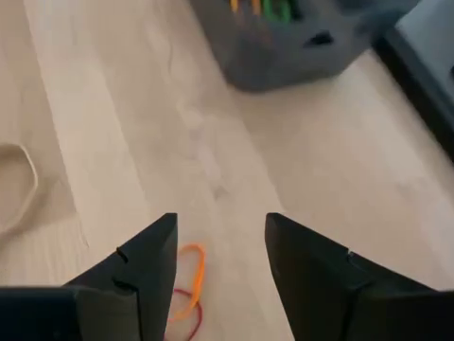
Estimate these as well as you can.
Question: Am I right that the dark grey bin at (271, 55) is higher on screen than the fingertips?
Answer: Yes

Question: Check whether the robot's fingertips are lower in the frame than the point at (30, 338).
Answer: No

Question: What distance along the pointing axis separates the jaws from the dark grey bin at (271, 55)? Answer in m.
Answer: 0.132 m

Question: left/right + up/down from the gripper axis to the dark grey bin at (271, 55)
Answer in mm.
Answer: Right by 45 mm, up by 58 mm

